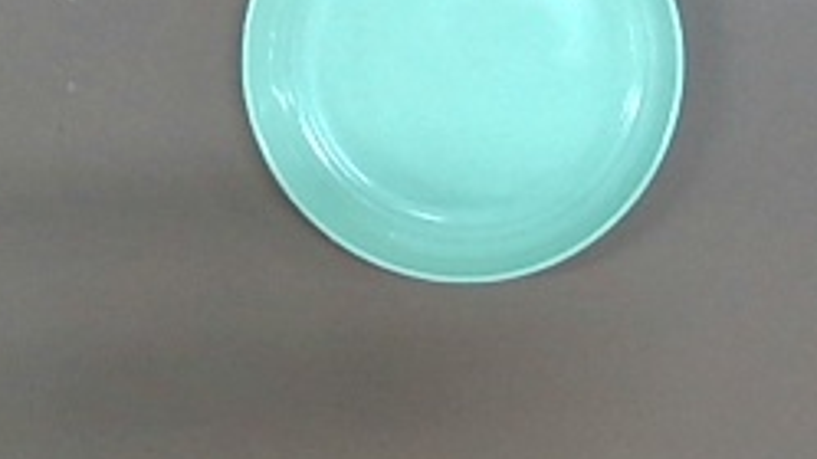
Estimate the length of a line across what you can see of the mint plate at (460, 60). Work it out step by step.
Actual size ≈ 19.7 cm
Opposite edges: (244, 62), (684, 62)
Apparent size = 684 - 244 = 440 px
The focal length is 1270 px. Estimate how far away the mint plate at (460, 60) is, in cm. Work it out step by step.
Distance from the camera = focal length · actual size / apparent size = 1270 · 19.7 / 440 = 56.9 cm
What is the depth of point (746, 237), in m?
0.602
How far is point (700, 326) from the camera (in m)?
0.609
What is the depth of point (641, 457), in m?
0.621
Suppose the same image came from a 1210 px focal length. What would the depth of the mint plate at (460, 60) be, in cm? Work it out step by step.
Distance from the camera = focal length · actual size / apparent size = 1210 · 19.7 / 440 = 54.2 cm
